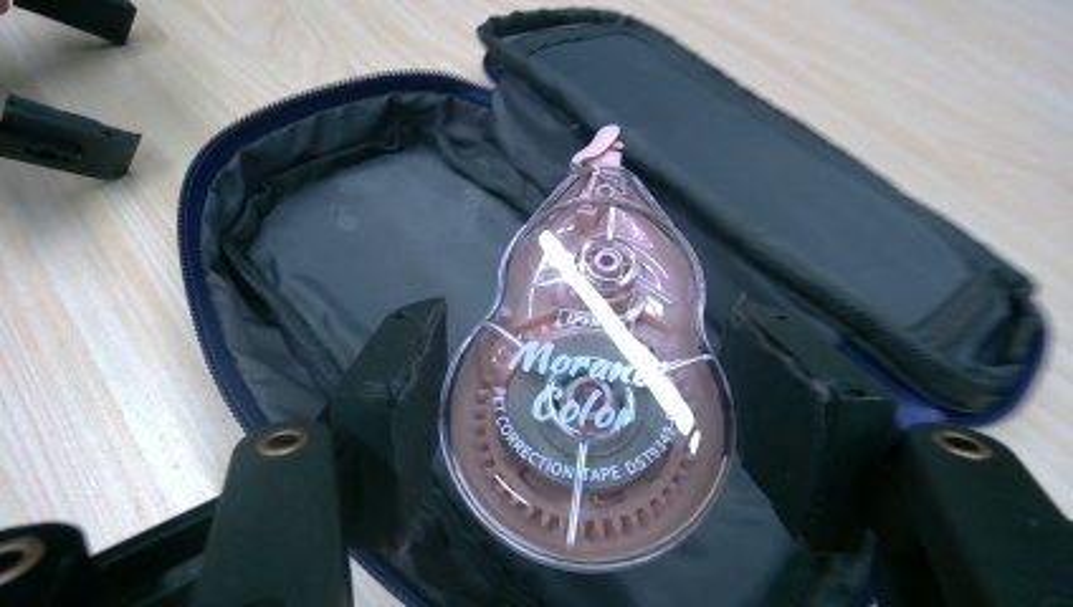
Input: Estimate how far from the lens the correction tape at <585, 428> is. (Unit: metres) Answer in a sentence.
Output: The camera is separated from the correction tape at <585, 428> by 0.078 metres.
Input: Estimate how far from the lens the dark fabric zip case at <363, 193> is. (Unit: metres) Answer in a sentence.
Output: The camera is separated from the dark fabric zip case at <363, 193> by 0.210 metres.
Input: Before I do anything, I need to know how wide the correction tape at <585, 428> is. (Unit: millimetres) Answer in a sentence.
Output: For the correction tape at <585, 428>, the width is 41 millimetres.
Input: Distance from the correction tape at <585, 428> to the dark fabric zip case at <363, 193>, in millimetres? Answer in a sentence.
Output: The 3D distance between the dark fabric zip case at <363, 193> and the correction tape at <585, 428> comes to 162 millimetres.
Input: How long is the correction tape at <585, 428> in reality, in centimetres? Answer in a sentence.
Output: Taking its longest dimension, the correction tape at <585, 428> measures about 5.7 centimetres.
